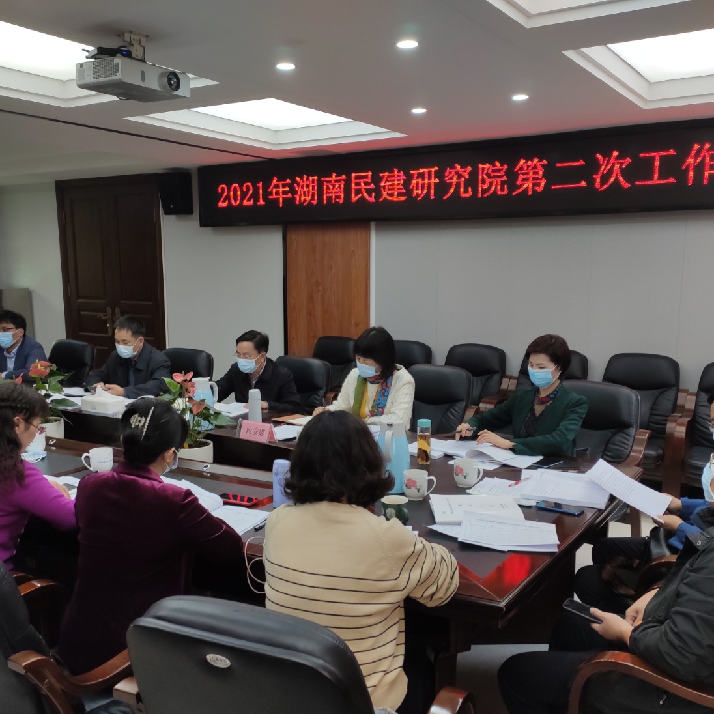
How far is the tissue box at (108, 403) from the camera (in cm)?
427.6
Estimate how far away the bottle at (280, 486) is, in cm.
259.1
